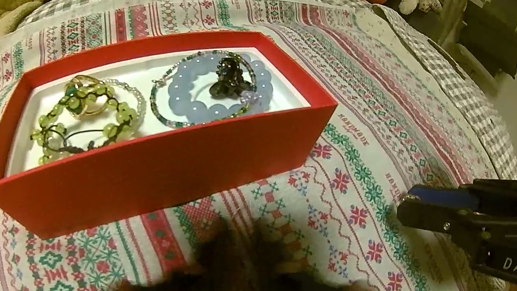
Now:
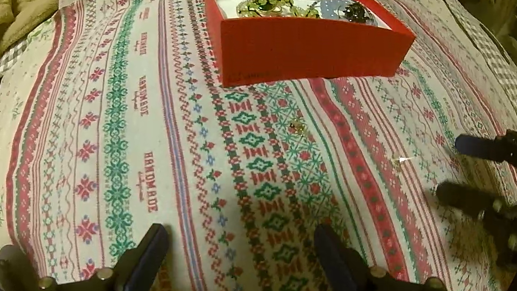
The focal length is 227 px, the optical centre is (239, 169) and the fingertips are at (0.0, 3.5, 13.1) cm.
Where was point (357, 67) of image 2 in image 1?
[233, 173]
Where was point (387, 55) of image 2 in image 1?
[289, 140]
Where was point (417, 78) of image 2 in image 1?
[344, 156]
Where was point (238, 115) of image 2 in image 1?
[55, 286]
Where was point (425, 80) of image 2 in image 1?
[358, 153]
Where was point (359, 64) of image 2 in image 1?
[237, 167]
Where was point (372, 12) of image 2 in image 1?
[272, 67]
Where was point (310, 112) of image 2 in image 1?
[140, 279]
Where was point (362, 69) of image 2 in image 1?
[244, 172]
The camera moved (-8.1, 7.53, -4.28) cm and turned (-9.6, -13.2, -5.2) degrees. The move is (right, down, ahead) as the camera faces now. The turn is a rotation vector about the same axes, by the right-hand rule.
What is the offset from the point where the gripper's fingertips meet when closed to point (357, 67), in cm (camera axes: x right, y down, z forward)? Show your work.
Match in image 1: (233, 173)
Lens distortion: too large to triangulate
Estimated depth ≈ 16.4 cm
Right of the camera ≈ 10.3 cm
Down from the camera ≈ -8.9 cm
From the fingertips = (right, down, depth) − fingertips = (10.3, -8.9, 16.4) − (0.0, 3.5, 13.1) = (10.3, -12.4, 3.3) cm
Would closing now pinch that exact spot? no
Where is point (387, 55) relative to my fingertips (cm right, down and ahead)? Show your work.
Match in image 1: (289, 140)
Lens distortion: too large to triangulate
Estimated depth ≈ 15.3 cm
Right of the camera ≈ 13.4 cm
Down from the camera ≈ -10.3 cm
From the fingertips = (right, down, depth) − fingertips = (13.4, -10.3, 15.3) − (0.0, 3.5, 13.1) = (13.4, -13.8, 2.2) cm
Would closing now pinch that exact spot? no
